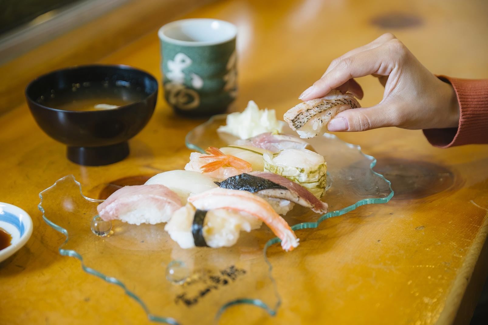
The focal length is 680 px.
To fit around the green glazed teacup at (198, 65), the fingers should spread 7.0 cm.
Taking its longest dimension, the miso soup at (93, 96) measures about 9.5 cm.
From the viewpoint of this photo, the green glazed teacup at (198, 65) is 62.5 cm away.
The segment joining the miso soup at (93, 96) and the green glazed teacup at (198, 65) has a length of 10.0 cm.
